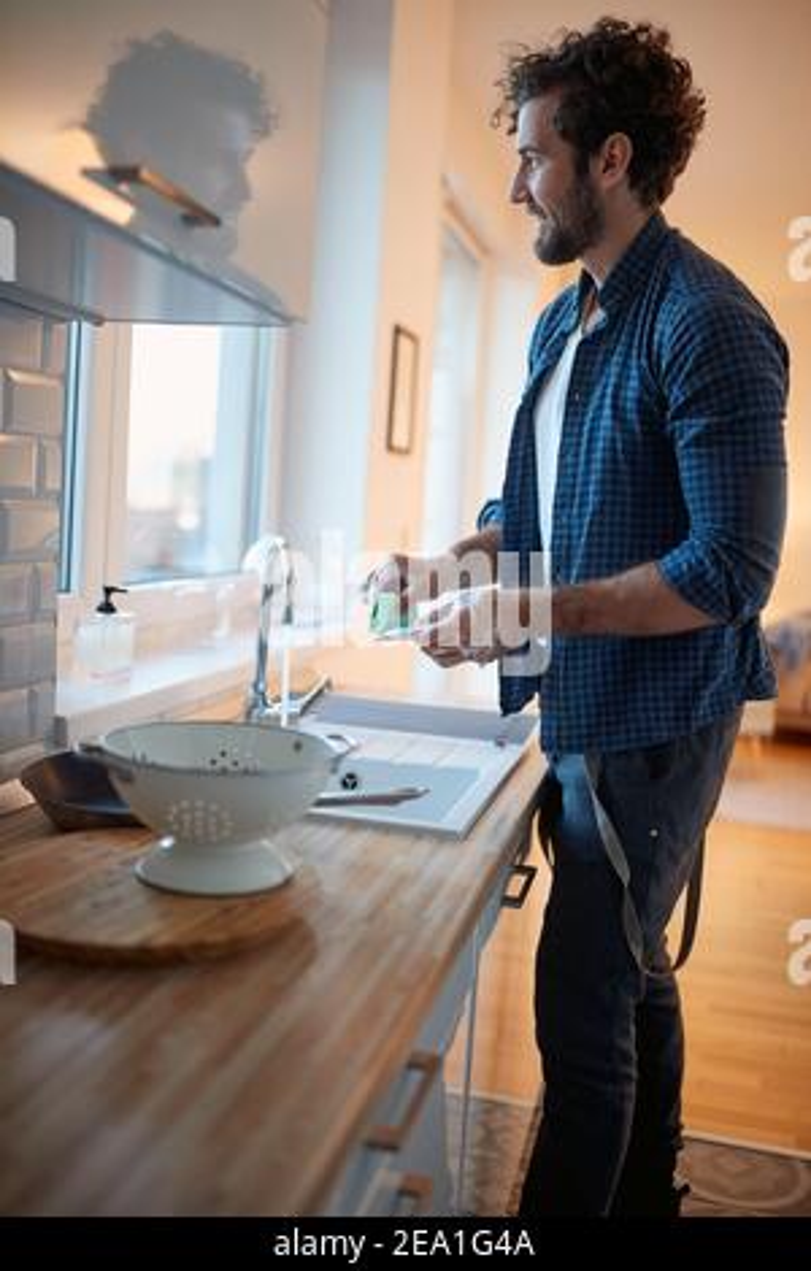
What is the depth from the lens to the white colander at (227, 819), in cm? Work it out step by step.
Opposite edges: (92, 755), (336, 755)
Actual size across the view ~ 21.4 cm
Size in pixels = 336 - 92 = 244 px
Focal length ~ 1220 px
Depth = focal length * actual size / size in pixels = 1220 * 21.4 / 244 = 107.0 cm
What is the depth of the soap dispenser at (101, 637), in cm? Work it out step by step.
Opposite edges: (105, 585), (105, 676)
Actual size across the view ~ 13.8 cm
Size in pixels = 676 - 585 = 91 px
Depth = focal length * actual size / size in pixels = 1220 * 13.8 / 91 = 185.0 cm
